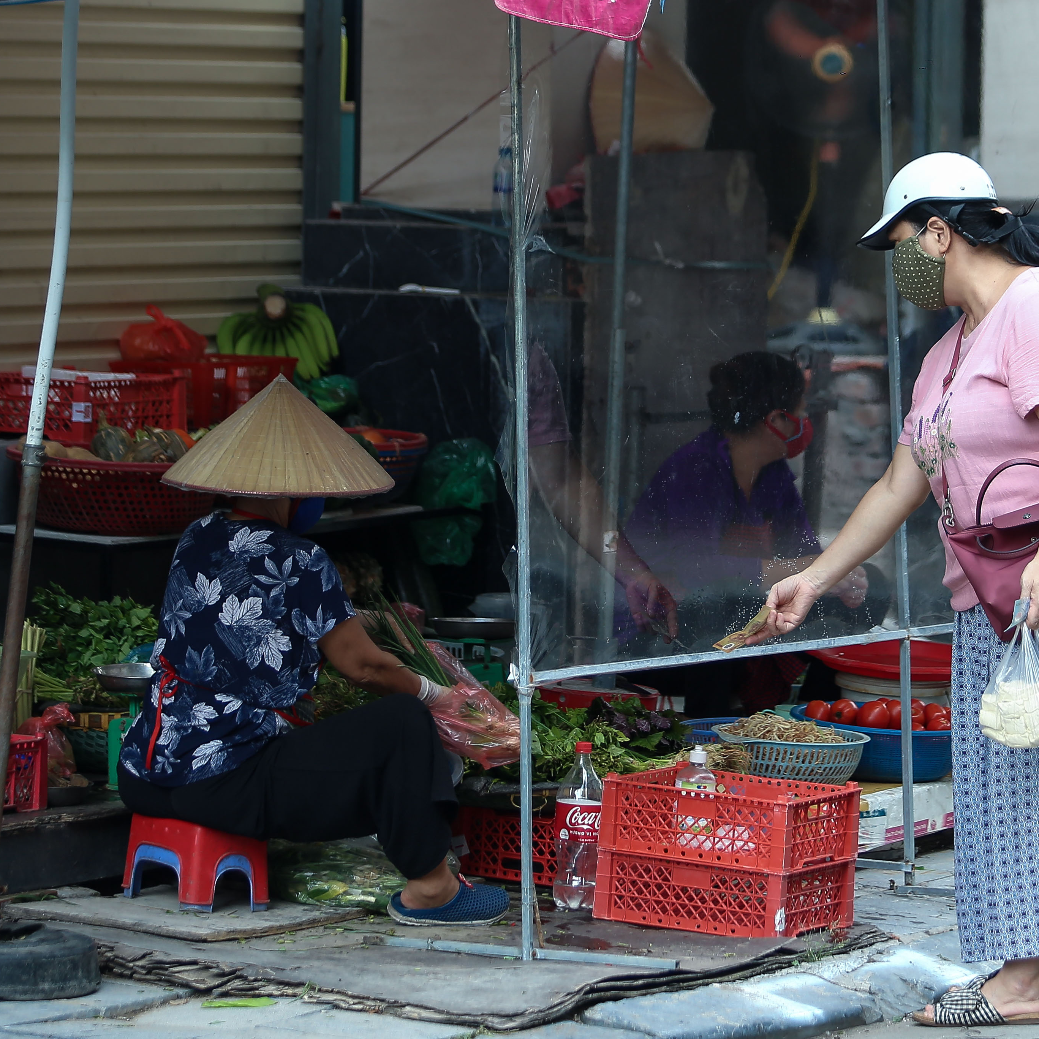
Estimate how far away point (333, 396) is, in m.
14.477
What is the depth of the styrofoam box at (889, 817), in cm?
1105.5
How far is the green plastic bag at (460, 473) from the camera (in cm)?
1407.0
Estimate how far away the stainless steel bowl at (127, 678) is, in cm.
977.3
